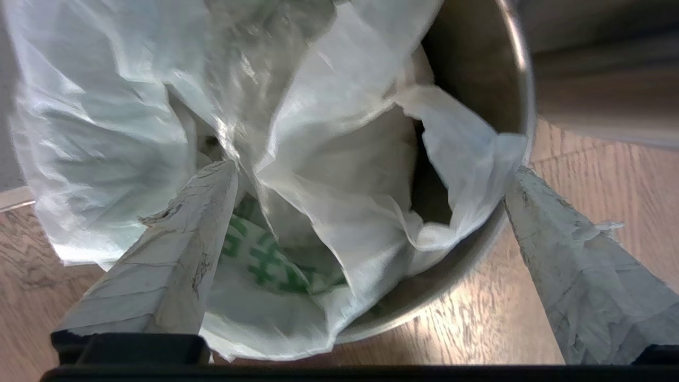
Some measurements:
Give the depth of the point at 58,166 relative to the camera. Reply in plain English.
The range from the camera to the point at 58,166 is 14.4 centimeters.
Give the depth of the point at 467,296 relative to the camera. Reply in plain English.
The range from the camera to the point at 467,296 is 48.0 centimeters.
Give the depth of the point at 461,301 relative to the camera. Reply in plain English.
The range from the camera to the point at 461,301 is 48.3 centimeters.
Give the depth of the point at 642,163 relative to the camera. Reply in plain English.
The range from the camera to the point at 642,163 is 41.5 centimeters.
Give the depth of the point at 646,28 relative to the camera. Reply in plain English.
The range from the camera to the point at 646,28 is 21.9 centimeters.
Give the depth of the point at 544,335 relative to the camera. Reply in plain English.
The range from the camera to the point at 544,335 is 48.6 centimeters.
